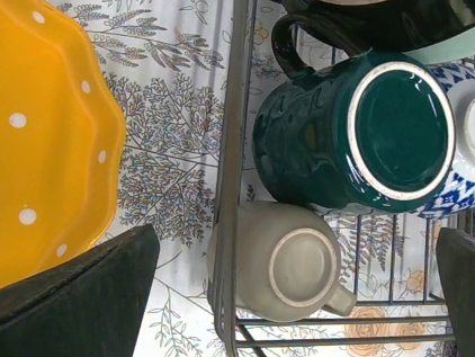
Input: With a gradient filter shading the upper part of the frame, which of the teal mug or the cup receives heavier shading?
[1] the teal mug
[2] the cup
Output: 1
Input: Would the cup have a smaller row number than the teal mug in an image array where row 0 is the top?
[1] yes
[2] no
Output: 2
